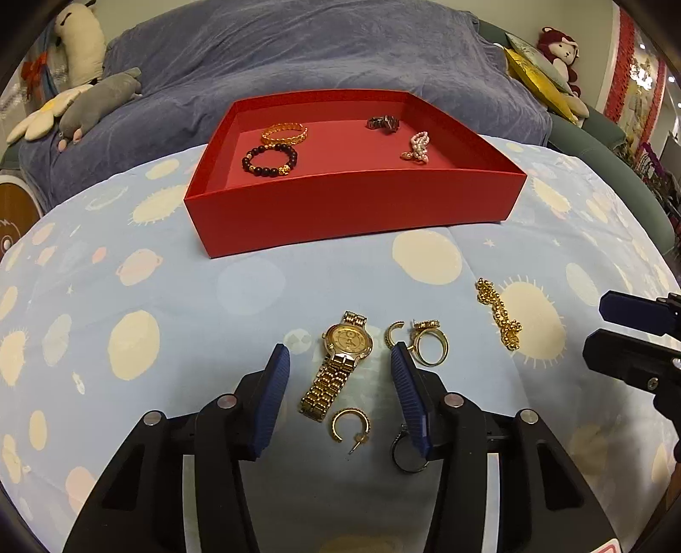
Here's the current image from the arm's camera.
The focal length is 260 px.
The distance from the camera to pixel 549,193 minus the distance to pixel 208,286 comes out to 100mm.
As far as I can tell, pixel 164,263 is 156mm from the camera.
Pixel 213,304 appears at a camera distance of 140mm.
Of pixel 536,322 and pixel 546,268, the more distant from the viewpoint is pixel 546,268.
Pixel 145,340 is at a depth of 122mm.
The distance of pixel 145,340 from pixel 164,263 is about 59mm.
The real-world distance between pixel 536,322 and pixel 546,268 is approximately 63mm.
A straight line from pixel 213,304 to pixel 549,193 would be 383mm long.
